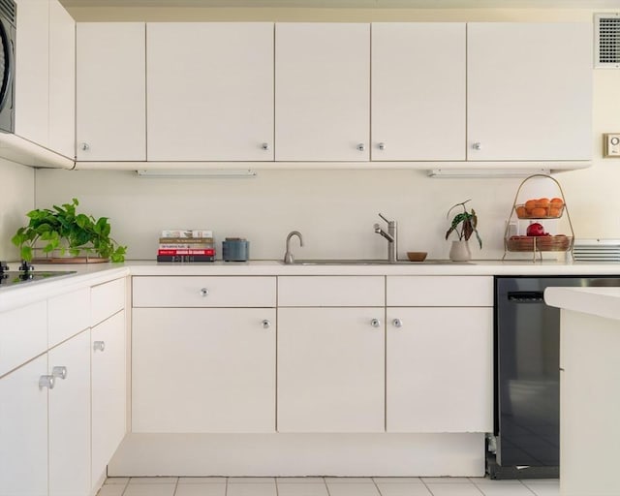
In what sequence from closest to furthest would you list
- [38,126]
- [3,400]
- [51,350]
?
1. [3,400]
2. [51,350]
3. [38,126]

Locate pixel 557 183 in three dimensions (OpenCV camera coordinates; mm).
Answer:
(1300, -338, 2912)

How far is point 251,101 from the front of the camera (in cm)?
258

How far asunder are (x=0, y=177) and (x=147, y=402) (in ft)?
3.90

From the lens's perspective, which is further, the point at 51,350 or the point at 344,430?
the point at 344,430

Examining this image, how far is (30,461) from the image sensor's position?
1.30 meters

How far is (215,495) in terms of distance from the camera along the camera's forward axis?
230 centimetres

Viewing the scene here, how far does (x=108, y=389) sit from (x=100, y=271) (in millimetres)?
453

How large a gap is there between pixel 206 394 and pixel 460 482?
3.88 ft

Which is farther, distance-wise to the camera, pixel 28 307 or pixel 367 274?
pixel 367 274

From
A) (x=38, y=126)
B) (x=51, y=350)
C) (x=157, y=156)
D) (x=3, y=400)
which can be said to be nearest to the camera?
(x=3, y=400)

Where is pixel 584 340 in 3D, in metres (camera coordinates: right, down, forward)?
(0.58, 0.20, 1.18)

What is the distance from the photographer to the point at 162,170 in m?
2.80

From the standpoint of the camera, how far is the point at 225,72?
101 inches

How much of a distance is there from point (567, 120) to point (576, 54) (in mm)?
315

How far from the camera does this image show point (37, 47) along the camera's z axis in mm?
2111

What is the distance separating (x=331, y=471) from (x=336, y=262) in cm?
99

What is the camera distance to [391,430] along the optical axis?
94.3 inches

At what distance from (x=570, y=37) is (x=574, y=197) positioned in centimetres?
83

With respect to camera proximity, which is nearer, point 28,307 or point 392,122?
point 28,307

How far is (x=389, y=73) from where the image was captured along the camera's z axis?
103 inches

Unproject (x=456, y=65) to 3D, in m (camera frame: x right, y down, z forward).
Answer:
(0.69, -0.86, 2.61)

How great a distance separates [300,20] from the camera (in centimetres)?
293
